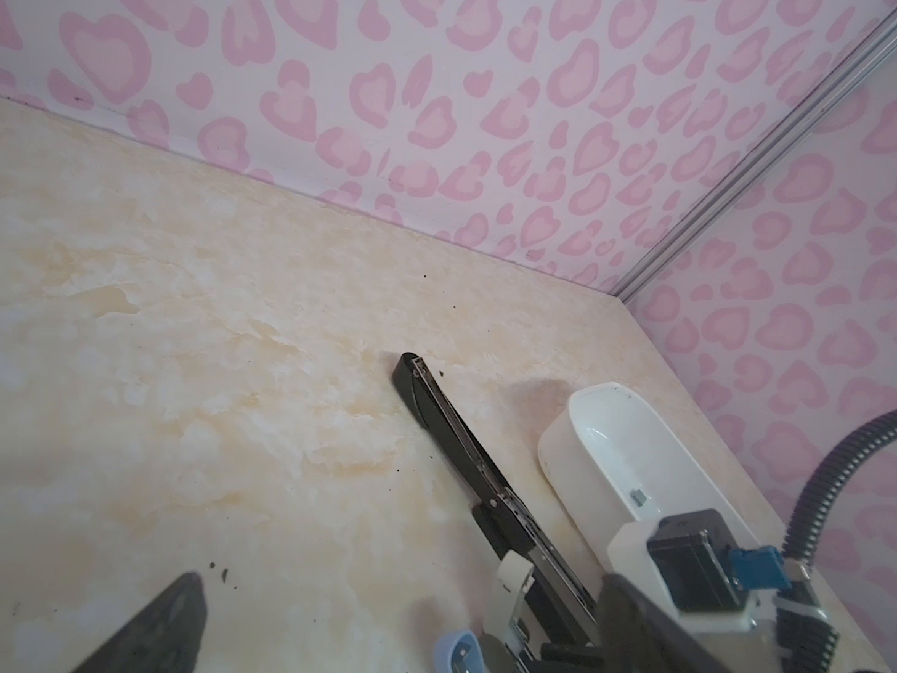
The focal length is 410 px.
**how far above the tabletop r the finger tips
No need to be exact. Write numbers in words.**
seven inches

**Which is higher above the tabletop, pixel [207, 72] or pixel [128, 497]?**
pixel [207, 72]

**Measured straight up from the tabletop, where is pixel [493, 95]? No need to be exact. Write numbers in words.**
seven inches

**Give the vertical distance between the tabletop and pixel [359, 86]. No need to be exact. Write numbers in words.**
five inches

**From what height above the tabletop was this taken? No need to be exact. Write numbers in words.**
eleven inches

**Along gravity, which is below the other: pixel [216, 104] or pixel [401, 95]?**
pixel [216, 104]

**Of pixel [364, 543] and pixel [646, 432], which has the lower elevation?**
pixel [364, 543]

